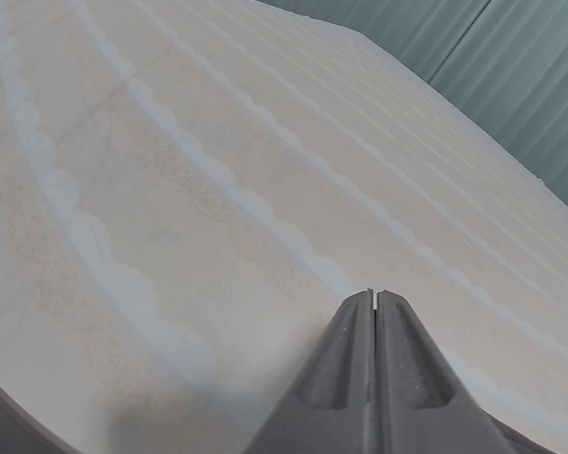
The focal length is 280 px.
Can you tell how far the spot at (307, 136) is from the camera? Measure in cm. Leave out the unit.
23.6

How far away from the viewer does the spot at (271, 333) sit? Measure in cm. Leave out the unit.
12.7

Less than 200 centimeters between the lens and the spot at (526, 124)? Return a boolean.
true

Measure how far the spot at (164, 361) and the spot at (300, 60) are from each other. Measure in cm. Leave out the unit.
38.6

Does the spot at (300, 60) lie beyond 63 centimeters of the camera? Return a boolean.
false

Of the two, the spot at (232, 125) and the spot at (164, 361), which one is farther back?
spot at (232, 125)

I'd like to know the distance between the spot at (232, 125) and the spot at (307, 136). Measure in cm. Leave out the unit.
6.7

